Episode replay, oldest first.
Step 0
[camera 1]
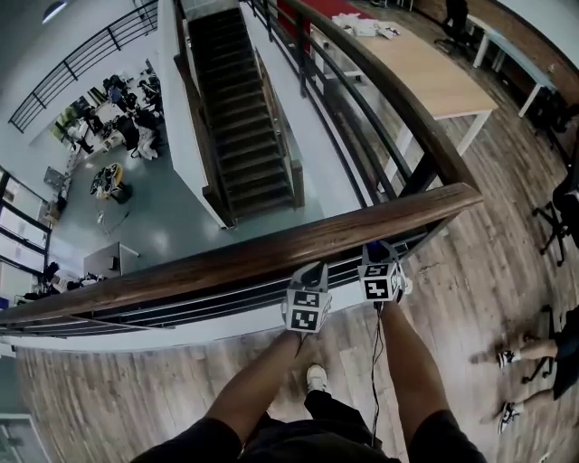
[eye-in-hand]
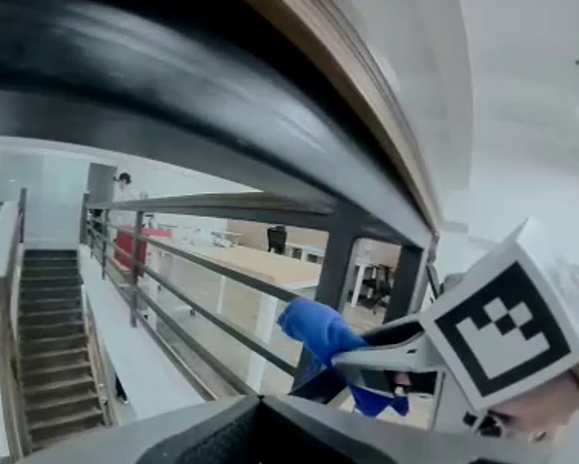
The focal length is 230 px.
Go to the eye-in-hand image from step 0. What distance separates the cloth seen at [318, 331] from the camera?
The depth is 0.7 feet.
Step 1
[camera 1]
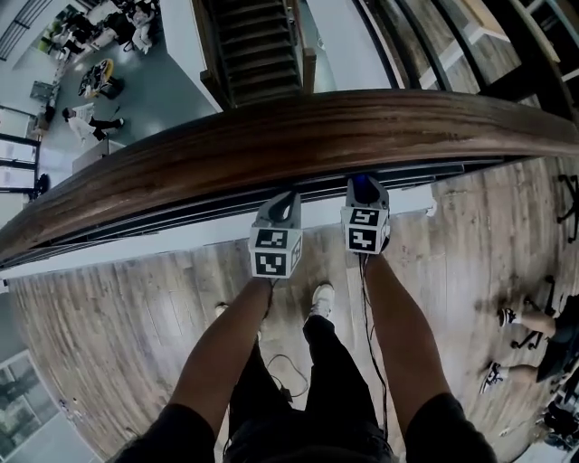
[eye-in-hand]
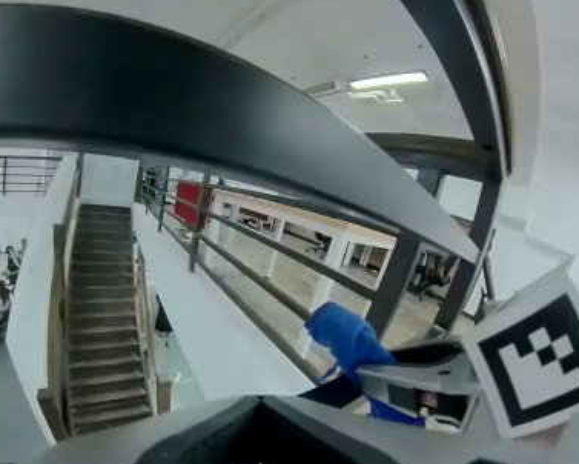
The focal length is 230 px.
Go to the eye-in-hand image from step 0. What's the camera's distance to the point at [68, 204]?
The depth is 16.1 feet.
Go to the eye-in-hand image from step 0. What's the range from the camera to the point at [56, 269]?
10.7 feet, roughly.
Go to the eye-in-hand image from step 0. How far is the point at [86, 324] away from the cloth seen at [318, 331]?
Around 15.5 feet.
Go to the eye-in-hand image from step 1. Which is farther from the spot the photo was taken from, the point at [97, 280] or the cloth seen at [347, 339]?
The point at [97, 280] is more distant.
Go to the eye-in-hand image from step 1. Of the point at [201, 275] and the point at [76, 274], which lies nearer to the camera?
Pretty sure it's the point at [201, 275].
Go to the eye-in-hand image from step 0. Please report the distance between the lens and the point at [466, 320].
Roughly 0.5 feet from the viewpoint.
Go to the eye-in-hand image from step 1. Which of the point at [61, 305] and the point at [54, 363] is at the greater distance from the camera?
I'd go with the point at [61, 305].
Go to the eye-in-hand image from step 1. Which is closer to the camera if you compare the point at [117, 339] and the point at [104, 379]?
The point at [104, 379], I think.
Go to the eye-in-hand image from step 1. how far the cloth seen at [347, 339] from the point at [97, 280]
Roughly 15.3 feet.
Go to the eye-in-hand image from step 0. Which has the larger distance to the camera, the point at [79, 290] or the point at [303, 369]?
The point at [79, 290], I'd say.
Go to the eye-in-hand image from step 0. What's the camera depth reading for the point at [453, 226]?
Estimated at 10.8 feet.
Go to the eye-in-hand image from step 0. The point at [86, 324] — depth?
Looks like 9.6 feet.
